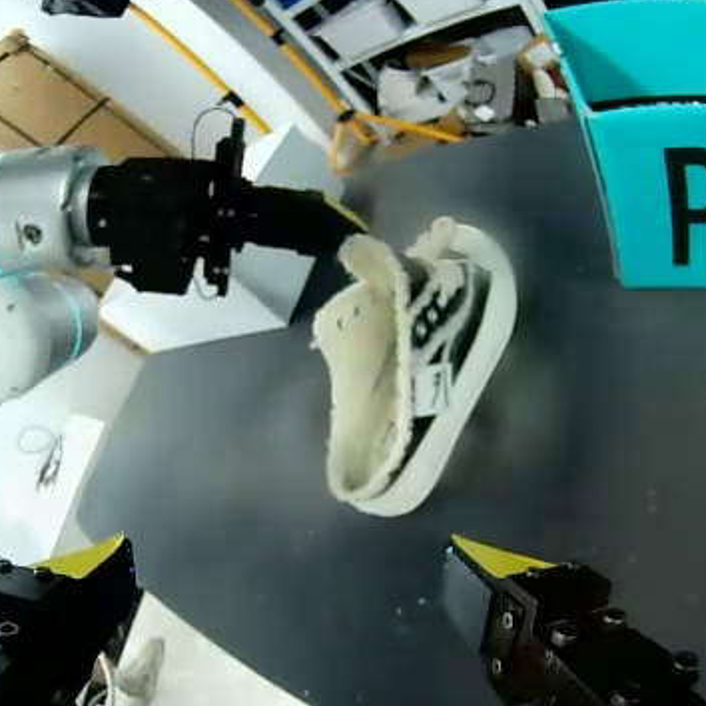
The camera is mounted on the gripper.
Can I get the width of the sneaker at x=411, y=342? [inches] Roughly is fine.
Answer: 5 inches, roughly.
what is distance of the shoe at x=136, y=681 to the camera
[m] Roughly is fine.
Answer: Close to 1.35 meters.
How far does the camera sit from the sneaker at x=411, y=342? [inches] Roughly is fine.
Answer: 10 inches.
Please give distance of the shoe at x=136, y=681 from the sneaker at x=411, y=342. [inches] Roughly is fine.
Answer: Just about 69 inches.
